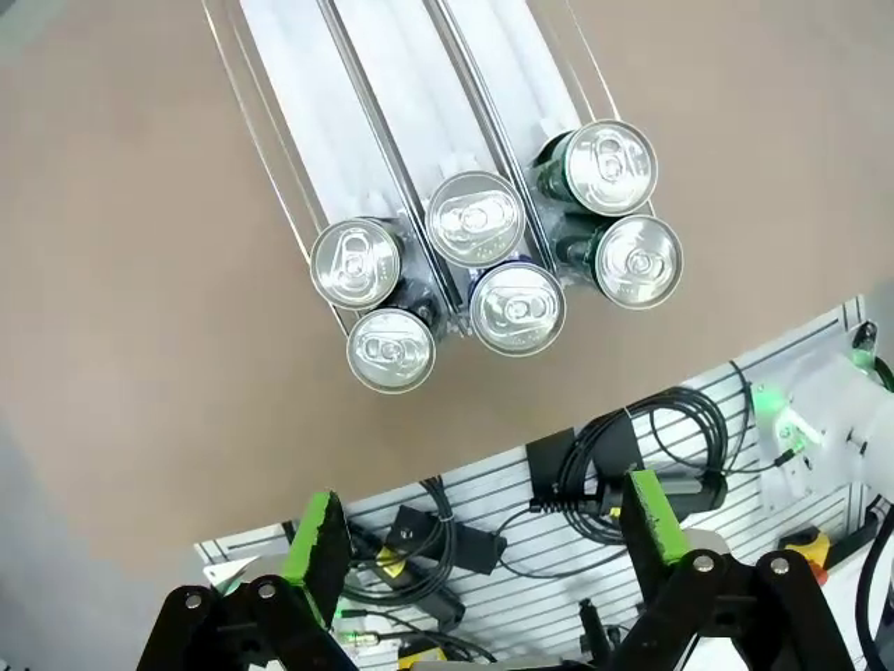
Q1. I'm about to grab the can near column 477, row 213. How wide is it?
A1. Around 5.0 cm, I'd say.

